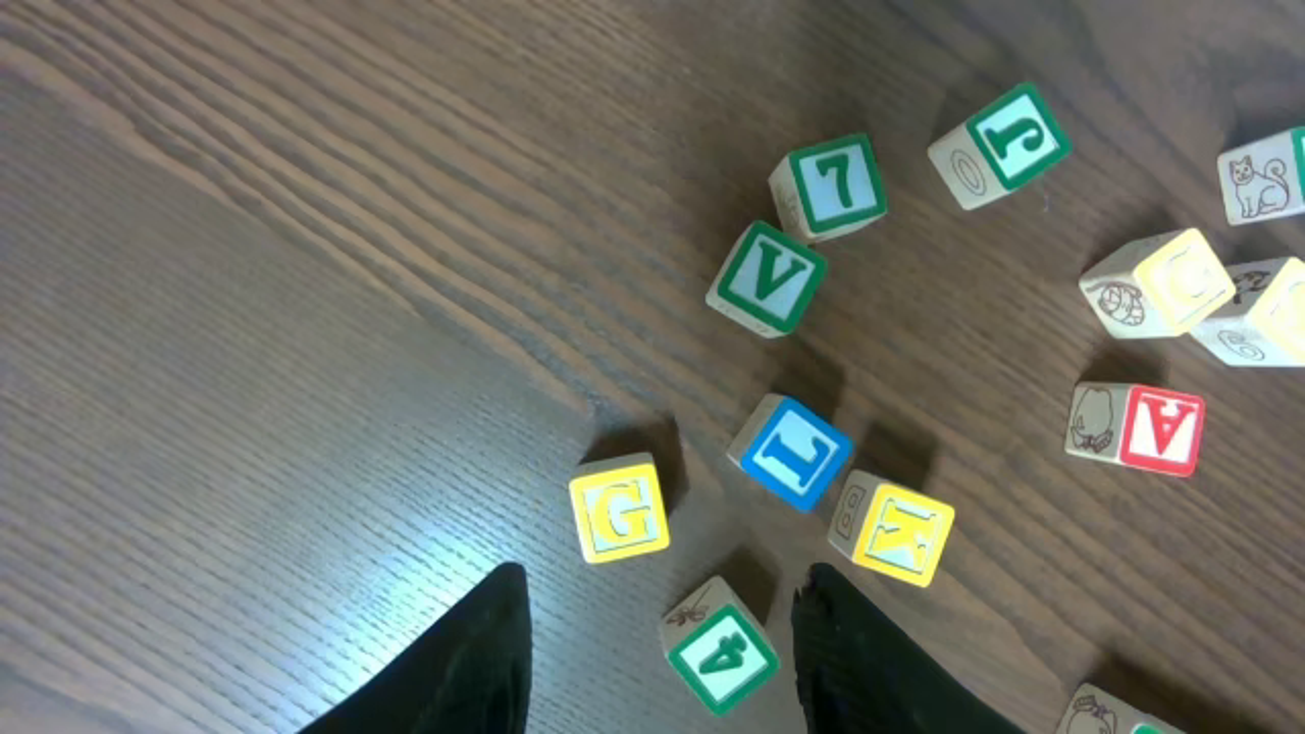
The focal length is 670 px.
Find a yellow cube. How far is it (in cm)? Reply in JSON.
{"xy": [622, 529], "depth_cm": 22.6}
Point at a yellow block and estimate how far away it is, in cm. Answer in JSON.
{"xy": [908, 520], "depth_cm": 23.1}
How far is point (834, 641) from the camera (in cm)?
7.5
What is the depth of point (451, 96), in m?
0.253
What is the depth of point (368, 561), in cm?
25.1
